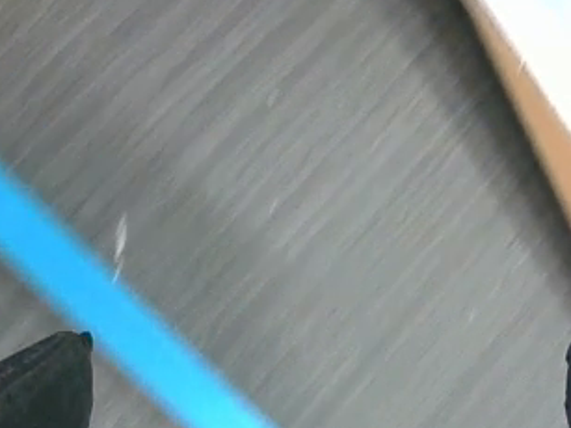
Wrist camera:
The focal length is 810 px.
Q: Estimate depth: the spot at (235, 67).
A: That's 12.5in.
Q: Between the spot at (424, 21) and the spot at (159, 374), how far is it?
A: About 6.9in, straight-line.
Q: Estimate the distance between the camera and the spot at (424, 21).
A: That's 13.1in.
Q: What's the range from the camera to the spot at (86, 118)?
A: The depth is 12.1in.
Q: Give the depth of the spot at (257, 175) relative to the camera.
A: Looks like 12.5in.
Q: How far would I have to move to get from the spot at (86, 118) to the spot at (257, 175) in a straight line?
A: approx 2.7in
